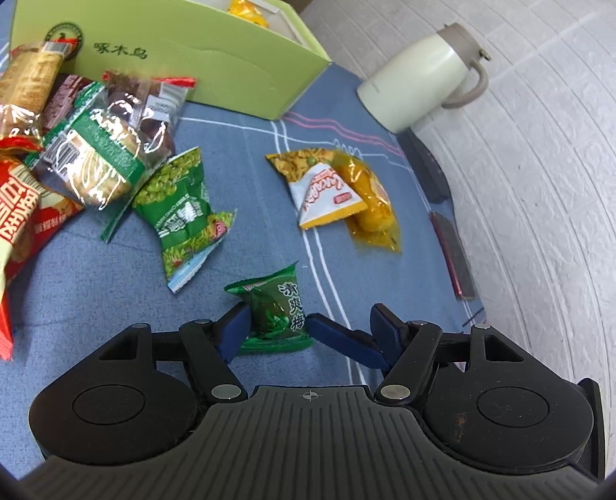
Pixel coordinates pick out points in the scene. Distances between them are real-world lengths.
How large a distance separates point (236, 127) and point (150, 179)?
0.125 metres

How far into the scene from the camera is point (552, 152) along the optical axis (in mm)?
369

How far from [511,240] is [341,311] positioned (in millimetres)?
402

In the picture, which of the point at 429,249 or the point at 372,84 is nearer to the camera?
the point at 429,249

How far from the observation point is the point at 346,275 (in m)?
0.255

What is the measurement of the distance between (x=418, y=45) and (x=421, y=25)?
232mm

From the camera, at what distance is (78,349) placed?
0.100m

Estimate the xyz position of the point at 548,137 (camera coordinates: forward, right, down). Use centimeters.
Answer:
(37.0, 43.1, -19.4)

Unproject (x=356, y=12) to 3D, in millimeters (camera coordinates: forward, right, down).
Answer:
(687, 136, -725)

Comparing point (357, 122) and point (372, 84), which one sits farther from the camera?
point (372, 84)

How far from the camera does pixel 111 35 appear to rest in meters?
0.126

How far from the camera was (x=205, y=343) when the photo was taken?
8.3 cm

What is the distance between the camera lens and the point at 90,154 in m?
0.114

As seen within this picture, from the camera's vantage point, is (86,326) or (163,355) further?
(86,326)

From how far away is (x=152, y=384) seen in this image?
5.9 centimetres

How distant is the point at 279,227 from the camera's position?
8.95 inches

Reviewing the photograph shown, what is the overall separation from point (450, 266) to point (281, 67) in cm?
36.4
